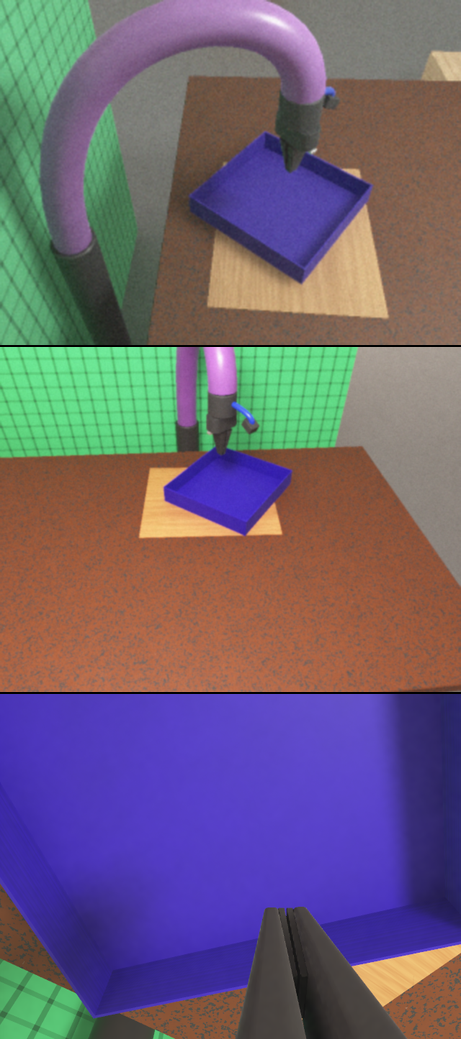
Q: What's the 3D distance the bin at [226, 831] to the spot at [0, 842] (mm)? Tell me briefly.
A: Around 146 mm, point to point.
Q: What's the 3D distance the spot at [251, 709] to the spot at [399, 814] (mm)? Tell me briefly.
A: Around 124 mm, point to point.
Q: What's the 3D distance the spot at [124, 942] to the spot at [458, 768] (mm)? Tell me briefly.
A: Around 273 mm, point to point.
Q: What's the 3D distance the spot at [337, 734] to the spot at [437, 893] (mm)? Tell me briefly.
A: Around 150 mm, point to point.
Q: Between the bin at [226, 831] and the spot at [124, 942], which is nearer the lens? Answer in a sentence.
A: That would be the bin at [226, 831].
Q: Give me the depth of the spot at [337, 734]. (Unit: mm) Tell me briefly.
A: About 232 mm from the camera.
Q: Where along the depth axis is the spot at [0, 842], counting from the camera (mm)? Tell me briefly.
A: Looks like 237 mm.
